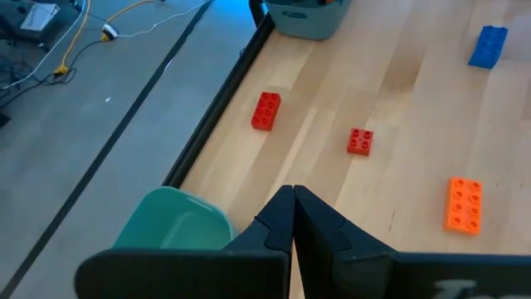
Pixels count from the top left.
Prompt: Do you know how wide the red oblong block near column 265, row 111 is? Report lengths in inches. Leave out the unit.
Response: 1.4

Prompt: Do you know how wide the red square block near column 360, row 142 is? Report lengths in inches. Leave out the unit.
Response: 1.3

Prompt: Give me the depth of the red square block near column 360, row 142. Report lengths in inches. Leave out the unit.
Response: 15.3

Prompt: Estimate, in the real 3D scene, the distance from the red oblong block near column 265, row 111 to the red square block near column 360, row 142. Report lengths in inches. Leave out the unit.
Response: 6.3

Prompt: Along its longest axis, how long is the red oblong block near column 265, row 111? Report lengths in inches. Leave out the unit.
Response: 2.7

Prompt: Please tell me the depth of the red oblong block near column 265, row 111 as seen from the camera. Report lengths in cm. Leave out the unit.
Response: 45.0

